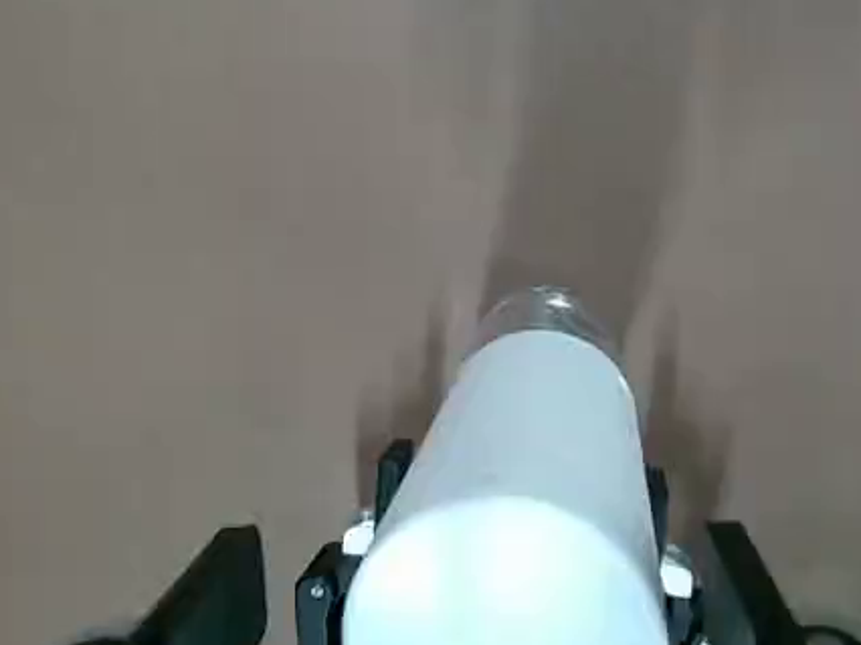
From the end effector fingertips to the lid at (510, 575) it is 0.024 meters.
